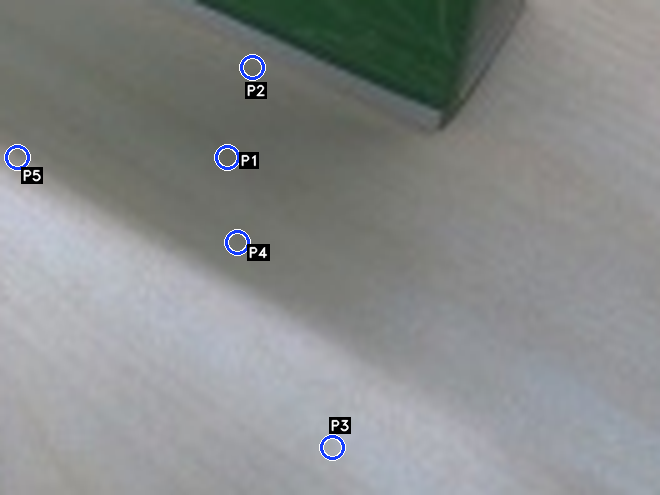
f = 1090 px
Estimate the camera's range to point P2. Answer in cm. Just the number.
15.3

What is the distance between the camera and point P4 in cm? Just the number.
14.1

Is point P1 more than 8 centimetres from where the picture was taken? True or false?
true

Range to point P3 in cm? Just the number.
13.0

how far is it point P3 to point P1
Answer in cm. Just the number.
4.2

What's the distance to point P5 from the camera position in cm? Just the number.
14.6

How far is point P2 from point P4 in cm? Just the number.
2.7

